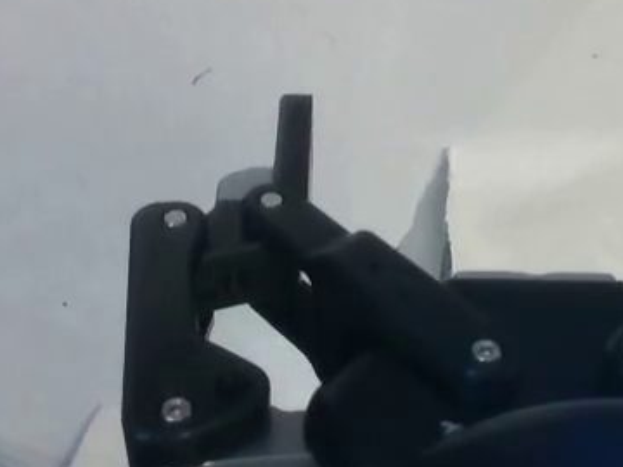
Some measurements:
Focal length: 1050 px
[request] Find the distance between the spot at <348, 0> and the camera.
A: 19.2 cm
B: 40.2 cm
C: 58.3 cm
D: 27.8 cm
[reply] C
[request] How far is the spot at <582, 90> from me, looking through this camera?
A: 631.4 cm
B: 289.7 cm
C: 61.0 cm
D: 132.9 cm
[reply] C
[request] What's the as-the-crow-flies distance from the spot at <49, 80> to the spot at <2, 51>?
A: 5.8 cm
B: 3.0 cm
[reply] B
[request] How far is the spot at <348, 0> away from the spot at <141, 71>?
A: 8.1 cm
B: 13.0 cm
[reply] B
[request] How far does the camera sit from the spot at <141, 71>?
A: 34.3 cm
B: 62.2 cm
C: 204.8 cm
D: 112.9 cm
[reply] B
